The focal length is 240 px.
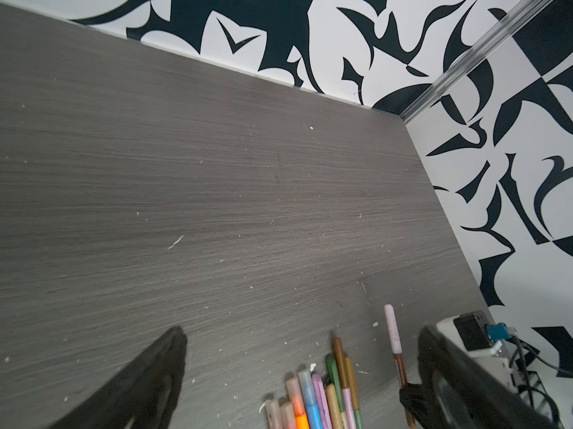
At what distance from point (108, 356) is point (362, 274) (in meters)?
0.368

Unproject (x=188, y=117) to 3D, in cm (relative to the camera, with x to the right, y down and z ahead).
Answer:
(-16.1, -15.2, 40.2)

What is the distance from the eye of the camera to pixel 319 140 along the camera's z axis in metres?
0.531

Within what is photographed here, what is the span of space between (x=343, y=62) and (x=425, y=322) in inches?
22.63

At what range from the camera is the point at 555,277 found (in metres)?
0.511

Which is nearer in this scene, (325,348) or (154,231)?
(154,231)

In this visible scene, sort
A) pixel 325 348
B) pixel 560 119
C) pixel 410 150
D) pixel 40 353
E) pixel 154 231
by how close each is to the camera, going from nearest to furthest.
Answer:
pixel 40 353
pixel 154 231
pixel 325 348
pixel 560 119
pixel 410 150

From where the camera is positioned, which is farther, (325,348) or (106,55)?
(106,55)

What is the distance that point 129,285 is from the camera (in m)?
0.284

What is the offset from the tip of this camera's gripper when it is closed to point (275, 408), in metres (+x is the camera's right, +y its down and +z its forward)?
(-0.016, 0.164, 0.194)

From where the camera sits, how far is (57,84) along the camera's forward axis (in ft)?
1.091

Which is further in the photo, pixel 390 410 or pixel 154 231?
pixel 390 410

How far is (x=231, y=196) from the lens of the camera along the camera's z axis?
381mm

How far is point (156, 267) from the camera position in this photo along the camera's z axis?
301 millimetres

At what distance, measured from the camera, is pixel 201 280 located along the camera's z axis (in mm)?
317

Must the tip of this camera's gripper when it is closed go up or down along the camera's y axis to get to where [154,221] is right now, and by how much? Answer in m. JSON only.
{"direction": "up", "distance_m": 0.040}

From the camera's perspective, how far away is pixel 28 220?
268 mm

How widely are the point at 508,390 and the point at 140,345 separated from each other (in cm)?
30.8

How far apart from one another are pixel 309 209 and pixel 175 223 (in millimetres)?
221

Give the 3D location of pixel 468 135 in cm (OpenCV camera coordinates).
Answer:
(51.8, -21.0, 64.7)

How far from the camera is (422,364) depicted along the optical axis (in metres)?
0.093

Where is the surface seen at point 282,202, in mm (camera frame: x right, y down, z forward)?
(-5, -21, 419)

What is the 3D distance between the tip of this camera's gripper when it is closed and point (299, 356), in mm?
274

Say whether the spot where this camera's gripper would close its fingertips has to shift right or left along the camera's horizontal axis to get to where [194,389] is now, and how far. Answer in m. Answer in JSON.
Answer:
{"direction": "left", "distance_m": 0.104}

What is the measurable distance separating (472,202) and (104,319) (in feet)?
2.688

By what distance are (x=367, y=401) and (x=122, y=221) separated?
1.332 ft

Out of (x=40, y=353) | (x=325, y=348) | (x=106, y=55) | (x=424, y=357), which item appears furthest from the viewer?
(x=106, y=55)
